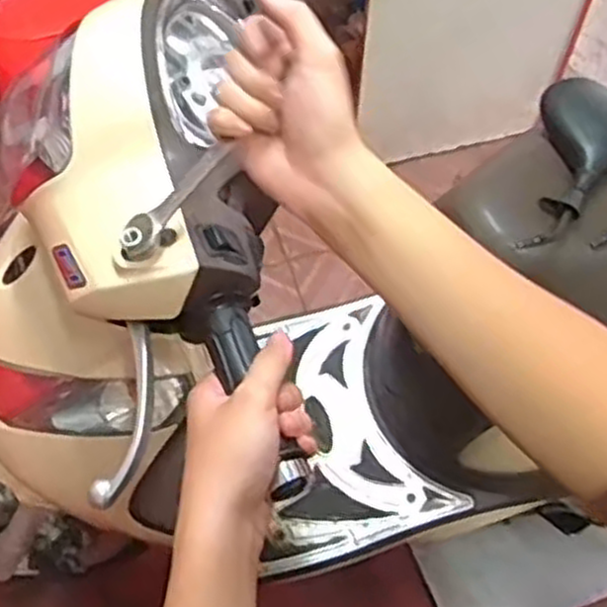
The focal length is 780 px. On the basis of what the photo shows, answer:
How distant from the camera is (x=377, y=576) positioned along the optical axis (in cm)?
142.9

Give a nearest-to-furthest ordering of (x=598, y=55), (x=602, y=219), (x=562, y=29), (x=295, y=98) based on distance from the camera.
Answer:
1. (x=295, y=98)
2. (x=602, y=219)
3. (x=562, y=29)
4. (x=598, y=55)

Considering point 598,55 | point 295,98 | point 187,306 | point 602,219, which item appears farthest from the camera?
point 598,55

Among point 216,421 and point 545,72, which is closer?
point 216,421

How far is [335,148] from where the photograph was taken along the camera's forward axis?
17.62 inches

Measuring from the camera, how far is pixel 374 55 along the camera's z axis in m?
1.774

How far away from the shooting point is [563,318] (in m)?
0.465

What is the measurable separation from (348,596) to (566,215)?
861 mm

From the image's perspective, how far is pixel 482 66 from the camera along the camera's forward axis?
179.6cm

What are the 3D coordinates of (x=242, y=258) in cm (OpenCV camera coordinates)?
(-4.0, -3.0, 51.2)

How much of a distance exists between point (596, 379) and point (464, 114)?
1.535 m

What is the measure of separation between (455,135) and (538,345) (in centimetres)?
158.1

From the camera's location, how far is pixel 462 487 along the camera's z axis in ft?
3.867

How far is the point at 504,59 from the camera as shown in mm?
1786

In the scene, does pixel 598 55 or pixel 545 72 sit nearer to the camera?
pixel 545 72

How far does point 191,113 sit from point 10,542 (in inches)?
32.77

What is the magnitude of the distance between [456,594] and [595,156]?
2.639 ft

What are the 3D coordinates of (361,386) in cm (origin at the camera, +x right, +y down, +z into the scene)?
(8.6, 12.4, 123.6)

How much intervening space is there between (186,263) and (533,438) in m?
0.227

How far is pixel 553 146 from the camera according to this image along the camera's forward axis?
3.007 ft

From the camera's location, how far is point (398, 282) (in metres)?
0.470

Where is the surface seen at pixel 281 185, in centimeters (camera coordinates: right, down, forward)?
(-1.4, -7.1, 46.4)
